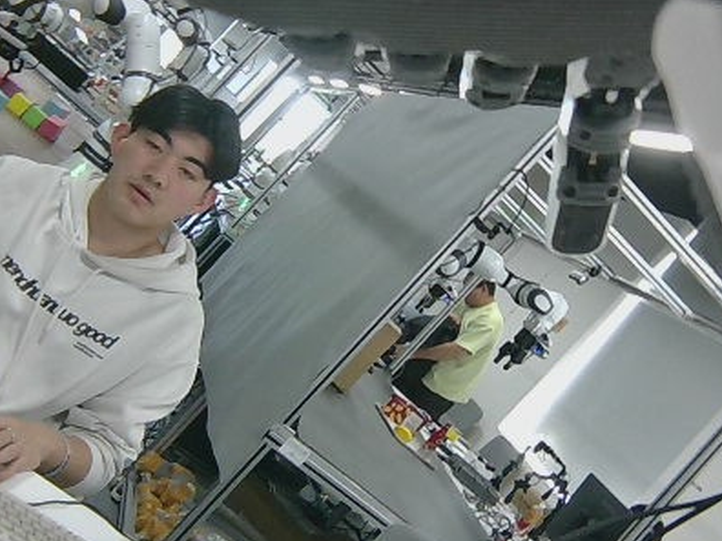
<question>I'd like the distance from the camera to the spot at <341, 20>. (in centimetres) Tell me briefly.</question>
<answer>Depth: 10.0 centimeters.</answer>
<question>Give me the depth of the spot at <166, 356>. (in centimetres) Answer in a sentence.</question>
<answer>The depth is 147.6 centimeters.</answer>
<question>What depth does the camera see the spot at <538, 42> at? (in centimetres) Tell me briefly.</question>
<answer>9.9 centimeters from the camera.</answer>
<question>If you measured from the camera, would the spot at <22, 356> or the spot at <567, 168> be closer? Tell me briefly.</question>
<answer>Closer: the spot at <567, 168></answer>
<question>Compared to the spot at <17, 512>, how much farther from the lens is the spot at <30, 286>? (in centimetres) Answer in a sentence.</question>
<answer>The spot at <30, 286> is 34.7 centimeters farther back.</answer>
